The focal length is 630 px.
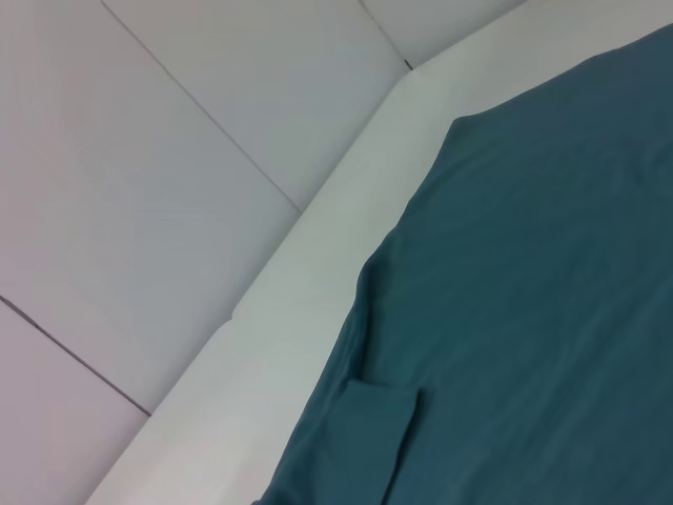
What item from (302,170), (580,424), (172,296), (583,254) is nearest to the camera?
(580,424)

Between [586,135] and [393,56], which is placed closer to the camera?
[586,135]

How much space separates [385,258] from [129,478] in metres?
0.380

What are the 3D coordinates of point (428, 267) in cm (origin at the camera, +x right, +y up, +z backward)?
(7.6, -1.1, -56.2)

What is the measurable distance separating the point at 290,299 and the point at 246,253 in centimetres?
21.2

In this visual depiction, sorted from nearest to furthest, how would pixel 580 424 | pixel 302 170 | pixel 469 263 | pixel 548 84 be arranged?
pixel 580 424 → pixel 469 263 → pixel 548 84 → pixel 302 170

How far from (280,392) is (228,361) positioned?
0.574 feet

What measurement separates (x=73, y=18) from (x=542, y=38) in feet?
1.973

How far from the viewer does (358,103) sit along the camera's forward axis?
3.666 ft

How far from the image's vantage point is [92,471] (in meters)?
0.794

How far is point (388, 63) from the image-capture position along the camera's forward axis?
116.8 centimetres

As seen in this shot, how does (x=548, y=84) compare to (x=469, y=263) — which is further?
(x=548, y=84)

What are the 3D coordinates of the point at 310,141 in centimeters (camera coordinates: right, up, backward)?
(-5.2, 18.8, -104.7)

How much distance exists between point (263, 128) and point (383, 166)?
221 millimetres

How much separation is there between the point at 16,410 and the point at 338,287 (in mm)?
407

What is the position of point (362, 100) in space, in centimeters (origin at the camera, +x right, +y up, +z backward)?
(3.5, 27.3, -112.5)

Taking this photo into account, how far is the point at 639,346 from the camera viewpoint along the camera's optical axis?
338mm

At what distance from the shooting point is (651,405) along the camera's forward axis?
12.08 inches

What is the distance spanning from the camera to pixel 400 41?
45.43 inches

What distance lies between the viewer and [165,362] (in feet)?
2.831

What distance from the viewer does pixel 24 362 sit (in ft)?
2.495

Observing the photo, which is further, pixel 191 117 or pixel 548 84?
pixel 191 117

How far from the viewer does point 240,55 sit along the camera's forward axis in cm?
98.1
